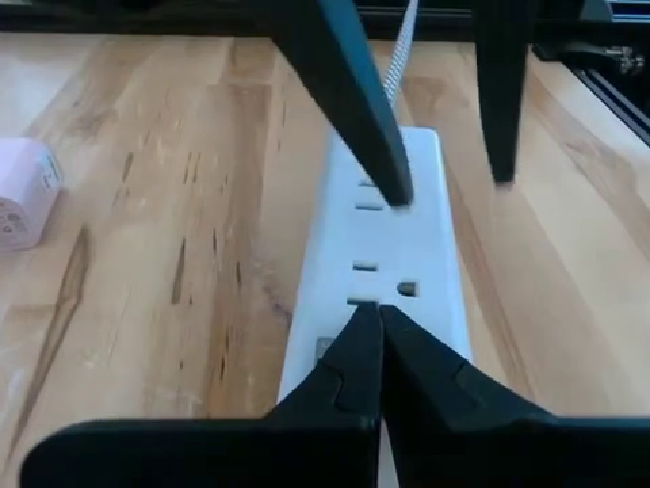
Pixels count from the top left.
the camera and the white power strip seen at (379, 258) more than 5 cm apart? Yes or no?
yes
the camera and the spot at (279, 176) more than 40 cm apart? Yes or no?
no
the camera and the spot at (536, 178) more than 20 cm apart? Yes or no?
yes
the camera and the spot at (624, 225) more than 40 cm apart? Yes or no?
no
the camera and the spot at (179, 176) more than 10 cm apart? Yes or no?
yes
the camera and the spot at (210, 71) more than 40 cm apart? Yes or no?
no
